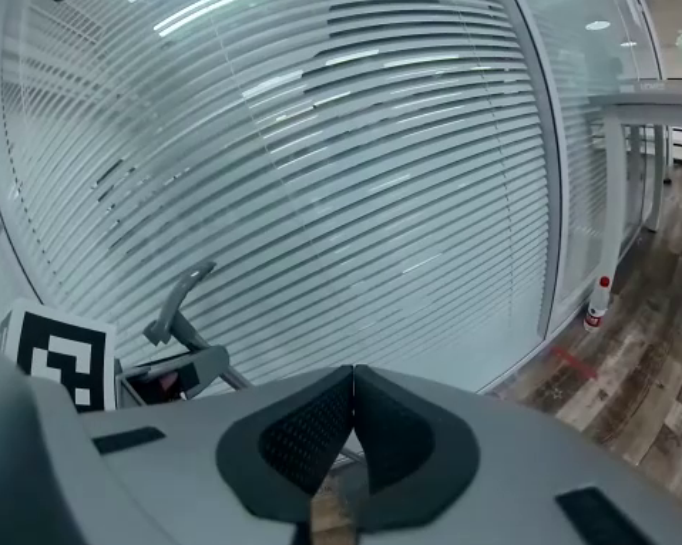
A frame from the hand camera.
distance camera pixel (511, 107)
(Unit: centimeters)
Its depth is about 25 cm.

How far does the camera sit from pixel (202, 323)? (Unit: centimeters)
Around 30 cm.

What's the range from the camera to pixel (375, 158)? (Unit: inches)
It's about 10 in away.

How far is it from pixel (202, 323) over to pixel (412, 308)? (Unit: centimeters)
approx 35 cm

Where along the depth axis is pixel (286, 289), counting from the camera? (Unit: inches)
It's roughly 12 in from the lens.

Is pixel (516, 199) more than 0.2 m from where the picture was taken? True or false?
True

